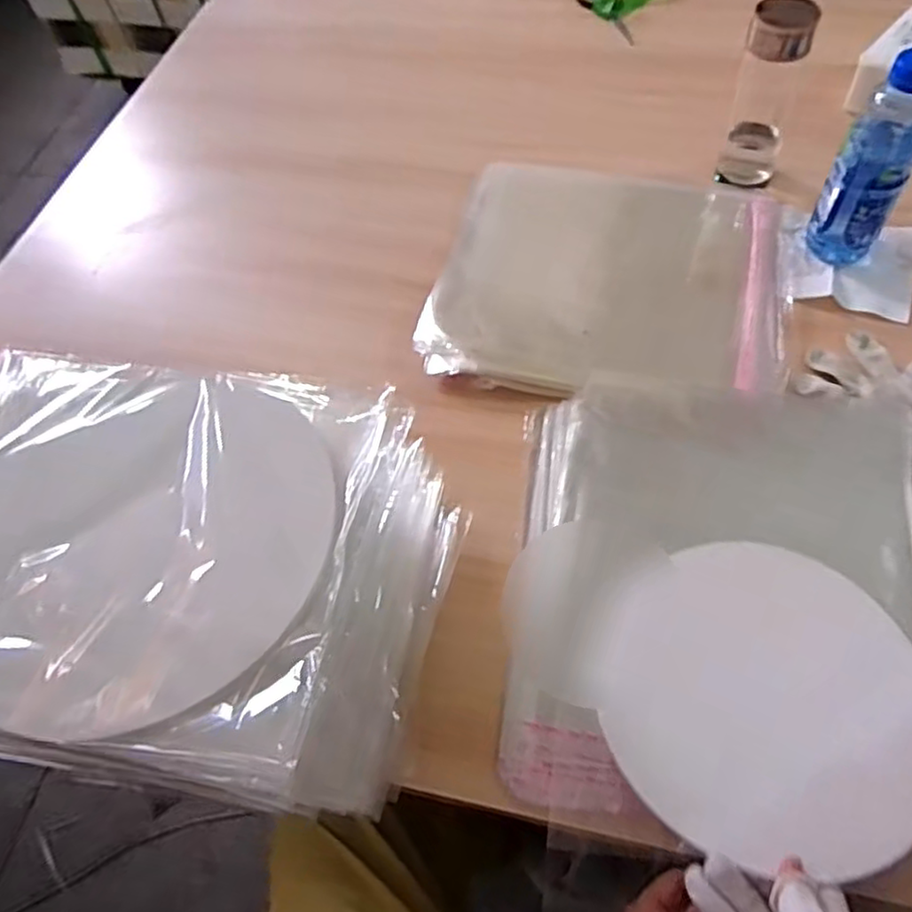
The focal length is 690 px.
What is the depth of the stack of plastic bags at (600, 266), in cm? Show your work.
Edges: (442, 270), (789, 308)
Physical size ≈ 38.0 cm
Apparent size = sqrt((789 - 442)^2 + (308 - 270)^2) = 349 px
Distance from the camera = focal length * physical size / apparent size = 690 * 38.0 / 349 = 75.1 cm
